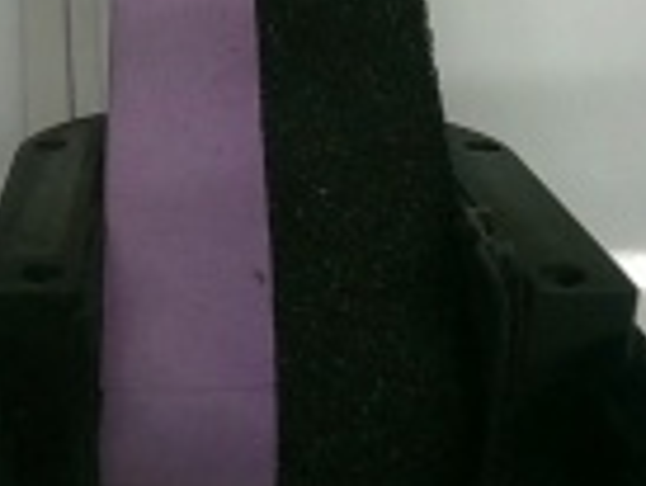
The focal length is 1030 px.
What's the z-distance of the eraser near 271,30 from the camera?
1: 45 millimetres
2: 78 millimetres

2

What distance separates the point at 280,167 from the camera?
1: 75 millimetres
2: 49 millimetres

1

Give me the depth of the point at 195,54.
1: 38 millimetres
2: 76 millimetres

2

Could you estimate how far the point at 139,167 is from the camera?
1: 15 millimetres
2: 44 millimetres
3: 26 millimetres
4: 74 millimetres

4

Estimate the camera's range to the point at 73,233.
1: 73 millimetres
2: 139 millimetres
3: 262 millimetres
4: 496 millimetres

1

